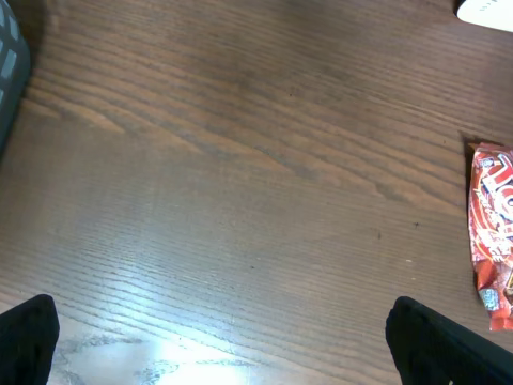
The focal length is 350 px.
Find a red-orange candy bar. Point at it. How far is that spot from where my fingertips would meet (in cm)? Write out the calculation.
Where the fingertips would meet: at (217, 316), depth ≈ 9.5 cm
Red-orange candy bar: at (501, 244), depth ≈ 32.0 cm
Forward = object depth − fingertip depth = 32.0 − 9.5 = 22.5 cm
Right of the fingertips ≈ 26.3 cm
Down from the fingertips ≈ 1.4 cm
Distance = √(forward² + right² + down²) = √(22.5² + 26.3² + 1.4²) = 34.6 cm
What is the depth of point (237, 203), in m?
0.325
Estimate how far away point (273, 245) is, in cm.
32.7
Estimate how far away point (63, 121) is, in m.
0.318
